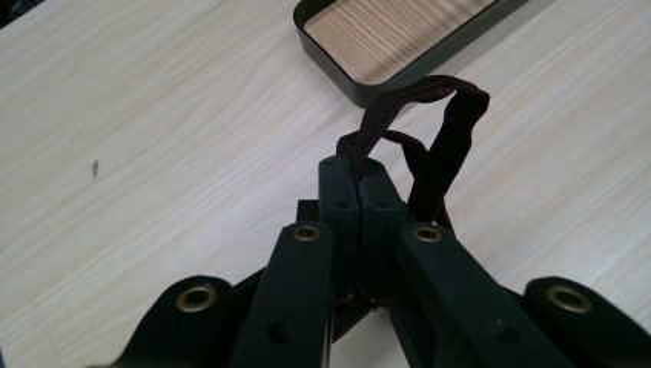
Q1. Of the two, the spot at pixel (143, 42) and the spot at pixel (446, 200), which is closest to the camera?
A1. The spot at pixel (446, 200)

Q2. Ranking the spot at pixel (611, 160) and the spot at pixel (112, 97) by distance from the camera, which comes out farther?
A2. The spot at pixel (112, 97)

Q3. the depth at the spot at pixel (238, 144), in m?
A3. 0.253 m

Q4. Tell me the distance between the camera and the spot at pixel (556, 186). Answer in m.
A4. 0.209 m

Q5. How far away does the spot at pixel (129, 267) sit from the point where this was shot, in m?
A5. 0.234 m

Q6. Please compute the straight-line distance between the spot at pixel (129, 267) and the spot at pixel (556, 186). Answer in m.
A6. 0.291 m

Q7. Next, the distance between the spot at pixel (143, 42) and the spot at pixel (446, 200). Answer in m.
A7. 0.296 m

